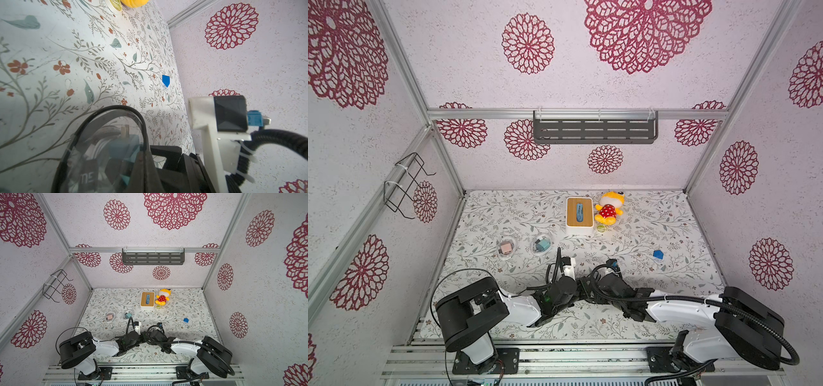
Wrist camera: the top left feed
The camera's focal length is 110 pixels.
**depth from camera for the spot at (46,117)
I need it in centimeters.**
~10.8 cm

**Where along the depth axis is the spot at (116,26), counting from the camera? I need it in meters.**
~0.232 m

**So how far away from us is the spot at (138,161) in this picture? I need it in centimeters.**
~7.7 cm

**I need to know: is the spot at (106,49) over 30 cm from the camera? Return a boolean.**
false

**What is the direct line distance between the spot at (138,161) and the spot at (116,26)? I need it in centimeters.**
~24.7 cm

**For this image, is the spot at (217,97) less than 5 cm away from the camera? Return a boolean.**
false

